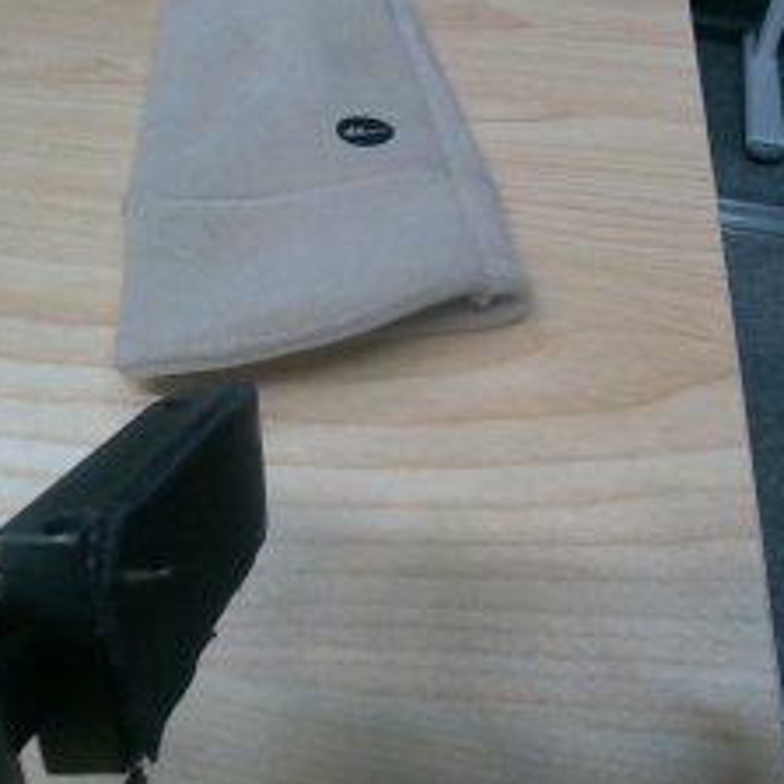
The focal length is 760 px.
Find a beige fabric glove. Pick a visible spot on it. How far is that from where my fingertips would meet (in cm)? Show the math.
Where the fingertips would meet: pixel (555, 428), depth ≈ 11.2 cm
Beige fabric glove: pixel (313, 215), depth ≈ 17.5 cm
Forward = object depth − fingertip depth = 17.5 − 11.2 = 6.3 cm
Right of the fingertips ≈ -5.1 cm
Down from the fingertips ≈ -4.5 cm
Distance = √(forward² + right² + down²) = √(6.3² + (-5.1)² + (-4.5)²) = 9.3 cm
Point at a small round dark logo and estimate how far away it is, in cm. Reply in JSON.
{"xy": [365, 131], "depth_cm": 19.8}
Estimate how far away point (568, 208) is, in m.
0.202
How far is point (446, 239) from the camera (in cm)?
17.3
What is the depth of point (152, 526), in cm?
7.0
